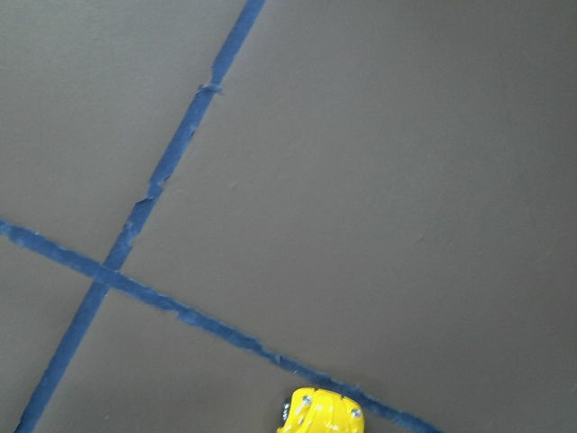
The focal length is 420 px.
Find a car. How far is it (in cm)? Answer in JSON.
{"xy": [313, 409], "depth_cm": 24.3}
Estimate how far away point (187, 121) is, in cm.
25.5
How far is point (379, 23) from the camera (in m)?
0.278
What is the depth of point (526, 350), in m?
0.283
